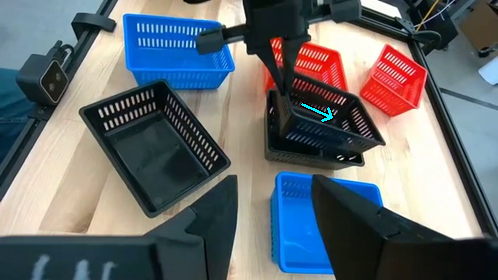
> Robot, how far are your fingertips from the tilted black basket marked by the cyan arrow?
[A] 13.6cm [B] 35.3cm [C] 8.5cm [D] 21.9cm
[B]
